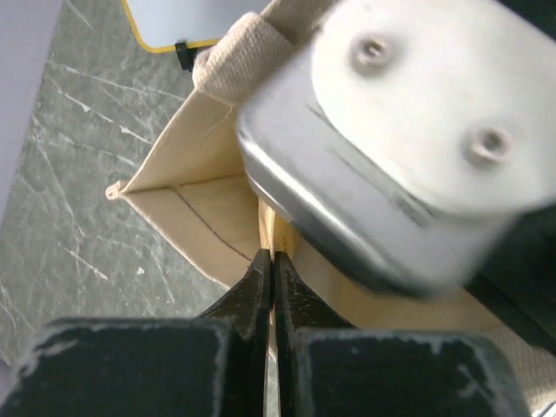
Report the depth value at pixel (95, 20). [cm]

Roughly 46.6cm from the viewpoint.

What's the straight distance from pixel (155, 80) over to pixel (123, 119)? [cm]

7.3cm

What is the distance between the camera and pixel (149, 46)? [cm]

I'd say 41.6cm.

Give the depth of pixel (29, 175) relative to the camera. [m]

0.538m or so.

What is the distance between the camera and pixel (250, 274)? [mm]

Estimated at 109mm.

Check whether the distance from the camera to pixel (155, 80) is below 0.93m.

yes

